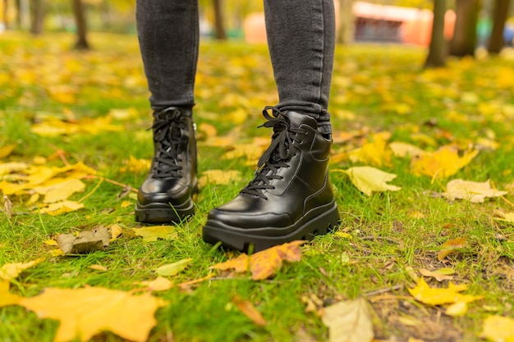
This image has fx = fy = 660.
How much does the maple leaf at (263, 261) measure along its longest side? Answer in cm. Answer: 13.3 cm.
Please compute the straight-line distance between the thick rubber sole at (270, 241) and the maple leaf at (263, 261). Answer in cm. Answer: 5.8 cm.
